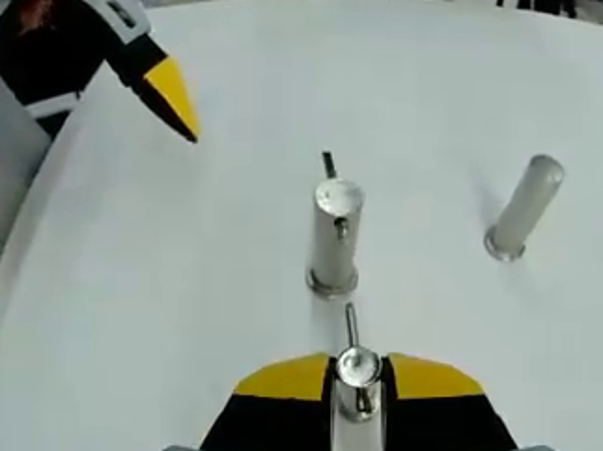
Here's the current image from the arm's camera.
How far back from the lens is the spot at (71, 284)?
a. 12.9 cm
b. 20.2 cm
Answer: b
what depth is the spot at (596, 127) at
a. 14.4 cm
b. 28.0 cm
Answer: b
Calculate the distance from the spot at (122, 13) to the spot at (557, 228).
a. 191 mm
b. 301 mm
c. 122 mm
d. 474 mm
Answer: b
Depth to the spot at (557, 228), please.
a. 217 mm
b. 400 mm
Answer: a
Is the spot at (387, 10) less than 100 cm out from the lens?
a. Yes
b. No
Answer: a
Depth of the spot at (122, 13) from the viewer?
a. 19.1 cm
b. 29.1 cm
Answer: a
